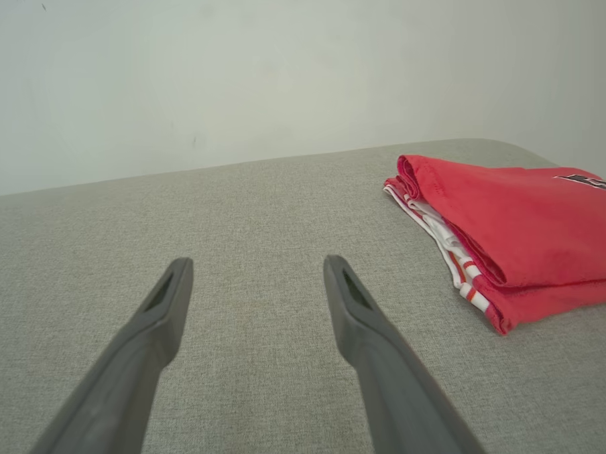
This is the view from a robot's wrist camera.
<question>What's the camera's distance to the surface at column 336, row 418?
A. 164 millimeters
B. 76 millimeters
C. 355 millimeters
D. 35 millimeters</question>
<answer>A</answer>
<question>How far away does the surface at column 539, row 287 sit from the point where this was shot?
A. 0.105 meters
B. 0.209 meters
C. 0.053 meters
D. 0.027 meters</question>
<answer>B</answer>
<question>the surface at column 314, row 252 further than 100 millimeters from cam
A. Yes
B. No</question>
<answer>A</answer>
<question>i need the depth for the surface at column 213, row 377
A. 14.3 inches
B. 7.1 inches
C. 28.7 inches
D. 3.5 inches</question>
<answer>B</answer>
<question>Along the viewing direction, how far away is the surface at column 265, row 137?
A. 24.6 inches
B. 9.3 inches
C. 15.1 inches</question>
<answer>A</answer>
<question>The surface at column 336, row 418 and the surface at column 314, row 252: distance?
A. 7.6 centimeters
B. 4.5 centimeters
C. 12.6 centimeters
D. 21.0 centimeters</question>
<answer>C</answer>
